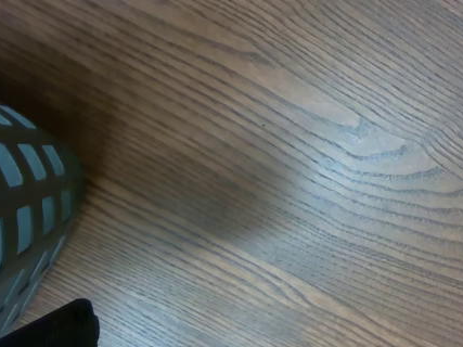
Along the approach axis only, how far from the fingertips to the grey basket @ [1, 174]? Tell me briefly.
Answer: 50 millimeters more.
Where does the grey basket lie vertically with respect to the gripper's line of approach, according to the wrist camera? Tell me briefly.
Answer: Approximately 22 millimeters up.
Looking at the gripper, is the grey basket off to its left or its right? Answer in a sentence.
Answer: The answer is left.
